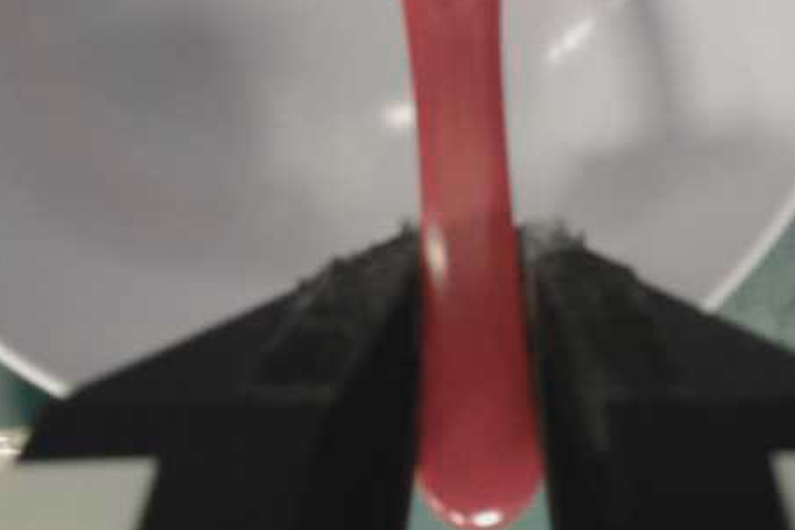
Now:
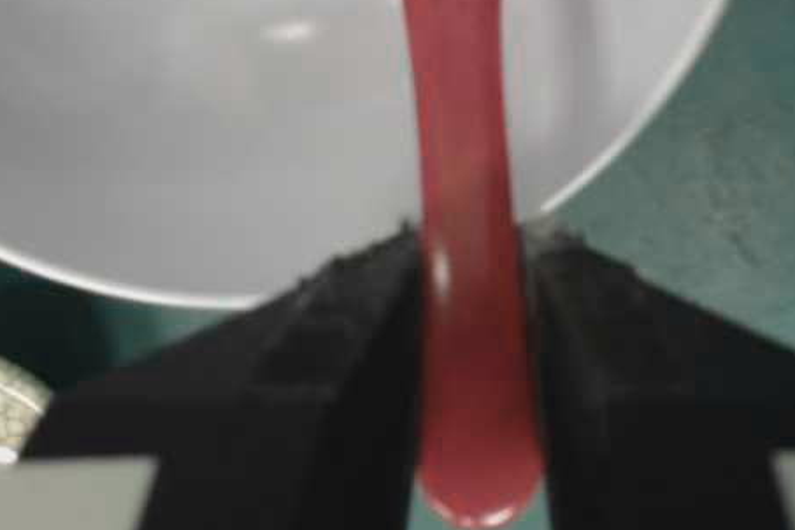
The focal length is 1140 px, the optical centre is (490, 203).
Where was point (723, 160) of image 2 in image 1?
[790, 334]
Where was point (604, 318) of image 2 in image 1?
on the gripper
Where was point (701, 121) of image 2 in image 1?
[771, 297]
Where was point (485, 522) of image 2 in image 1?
moved
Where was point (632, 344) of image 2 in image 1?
on the gripper
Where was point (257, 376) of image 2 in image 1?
on the gripper
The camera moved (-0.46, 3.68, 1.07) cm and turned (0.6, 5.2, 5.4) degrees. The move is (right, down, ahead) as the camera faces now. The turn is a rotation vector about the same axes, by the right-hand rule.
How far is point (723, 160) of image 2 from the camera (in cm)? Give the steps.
Same point in image 1: (790, 334)
Lens distortion: small
Corrected for the turn = (790, 334) rotated by (-0.6, -5.2, -5.4) degrees = (693, 320)
Shift in y = 320 - 160 = 160 px
Pixels from centre = 320 - 203 = 117 px
Depth = (focal length * move down - pixels from centre * move ahead) / shift = (1140 * 3.68 - 117 * 1.07) / 160 = (4195.2 - 125.19) / 160 = 4070.01 / 160 = 25.4 cm
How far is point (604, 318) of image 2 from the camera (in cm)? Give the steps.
Same point in image 1: it moves with the camera, so can't triangulate
Depth ≈ 11.0 cm
